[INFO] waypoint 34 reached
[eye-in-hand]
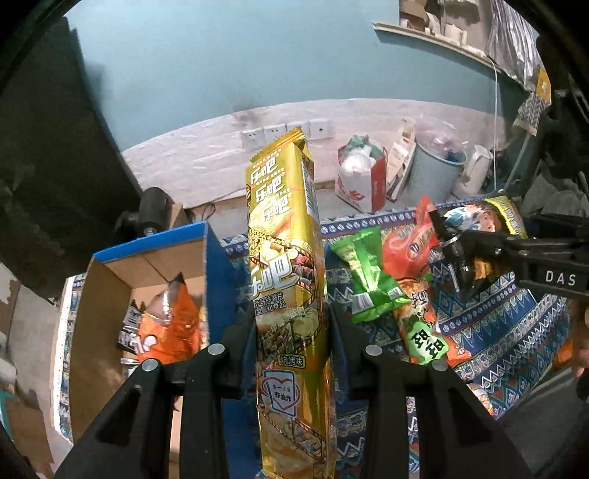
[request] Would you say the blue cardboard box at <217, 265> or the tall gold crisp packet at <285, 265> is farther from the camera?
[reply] The blue cardboard box
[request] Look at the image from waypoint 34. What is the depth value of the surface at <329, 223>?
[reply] Around 14.3 inches
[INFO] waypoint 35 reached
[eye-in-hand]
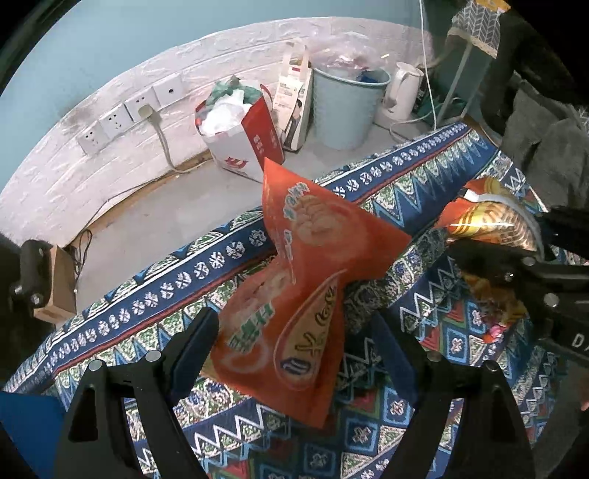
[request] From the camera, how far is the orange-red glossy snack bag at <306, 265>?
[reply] Around 3.5 inches
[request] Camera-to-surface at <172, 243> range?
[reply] Around 22.7 inches
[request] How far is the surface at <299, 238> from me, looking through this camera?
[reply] Around 3.6 inches
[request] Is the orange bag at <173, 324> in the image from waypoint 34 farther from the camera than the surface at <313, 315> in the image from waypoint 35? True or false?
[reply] True
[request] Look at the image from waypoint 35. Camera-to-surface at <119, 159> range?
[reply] Around 19.0 inches
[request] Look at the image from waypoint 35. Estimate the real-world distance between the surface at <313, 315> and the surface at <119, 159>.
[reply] Around 28.1 inches
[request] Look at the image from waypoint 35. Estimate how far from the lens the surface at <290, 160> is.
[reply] Around 26.7 inches
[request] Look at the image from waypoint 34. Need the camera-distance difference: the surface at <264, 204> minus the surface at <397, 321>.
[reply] Around -5.7 inches
